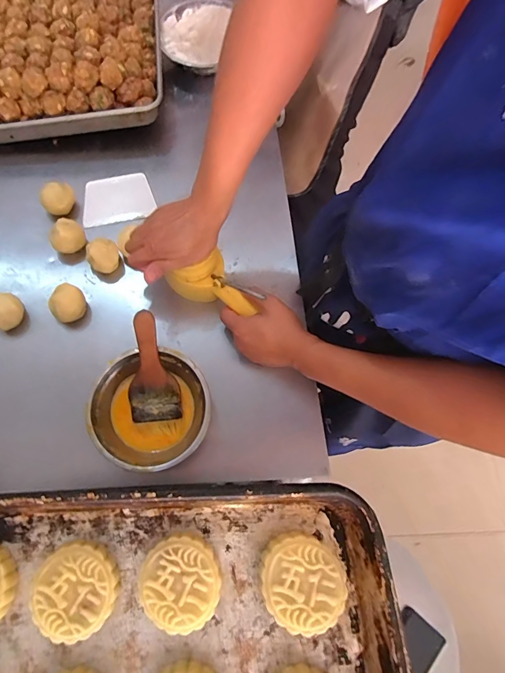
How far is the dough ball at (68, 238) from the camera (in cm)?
63.5
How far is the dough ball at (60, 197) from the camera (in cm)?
65.8
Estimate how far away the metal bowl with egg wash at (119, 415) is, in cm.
53.9
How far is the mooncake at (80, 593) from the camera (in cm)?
30.9
